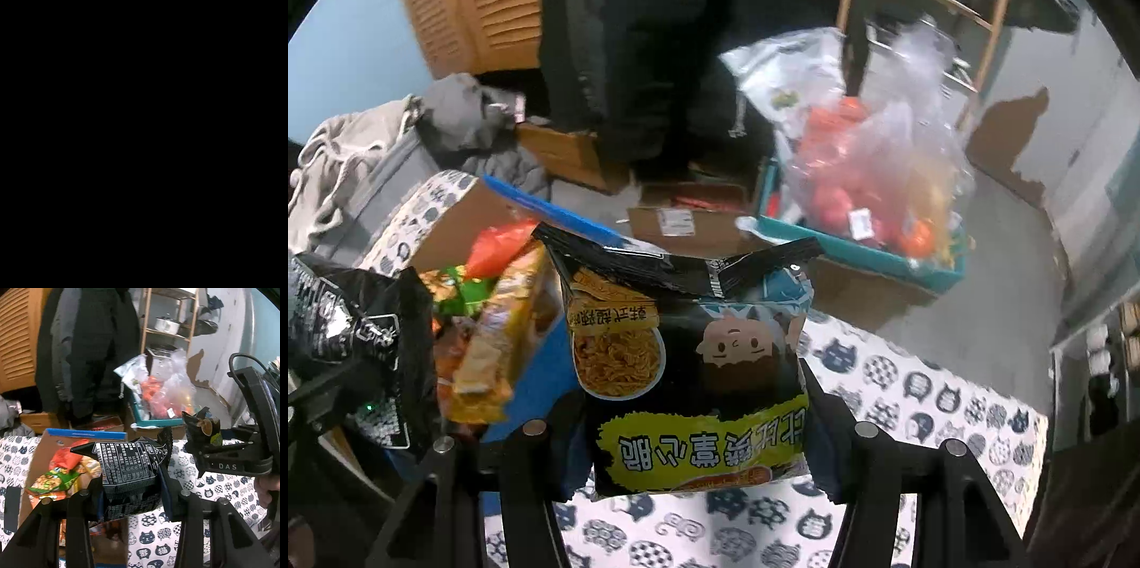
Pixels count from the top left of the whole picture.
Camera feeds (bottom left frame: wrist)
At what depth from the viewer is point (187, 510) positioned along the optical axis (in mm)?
61

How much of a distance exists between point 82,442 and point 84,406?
29.9 cm

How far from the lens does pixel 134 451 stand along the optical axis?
0.368 feet

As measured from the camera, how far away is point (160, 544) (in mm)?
228

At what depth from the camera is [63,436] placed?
12.53 inches

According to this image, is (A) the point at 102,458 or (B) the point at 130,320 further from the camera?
(B) the point at 130,320

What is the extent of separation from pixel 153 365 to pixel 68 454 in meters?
0.65

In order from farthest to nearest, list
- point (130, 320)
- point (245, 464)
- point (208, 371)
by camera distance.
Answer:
point (208, 371), point (130, 320), point (245, 464)

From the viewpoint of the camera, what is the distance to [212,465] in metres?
0.13

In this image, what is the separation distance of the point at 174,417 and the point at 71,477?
48.9 centimetres

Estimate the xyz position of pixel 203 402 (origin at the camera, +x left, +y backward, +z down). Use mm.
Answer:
(-791, -1505, -324)

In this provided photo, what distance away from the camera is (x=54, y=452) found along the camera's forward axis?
33.5 cm

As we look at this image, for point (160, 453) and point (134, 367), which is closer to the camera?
point (160, 453)

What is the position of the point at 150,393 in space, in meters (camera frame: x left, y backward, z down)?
(-0.048, -0.593, -0.161)

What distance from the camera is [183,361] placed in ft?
1.54

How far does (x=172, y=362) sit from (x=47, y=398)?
0.59 m

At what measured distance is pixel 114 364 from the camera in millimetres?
518

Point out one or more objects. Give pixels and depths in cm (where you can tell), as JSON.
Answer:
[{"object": "wooden shelf rack", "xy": [169, 333], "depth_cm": 60.9}, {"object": "louvred wooden door", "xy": [12, 342]}, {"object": "open cardboard box", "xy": [39, 451], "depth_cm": 26.1}, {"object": "black noodle packet", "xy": [132, 473], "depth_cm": 9.6}]
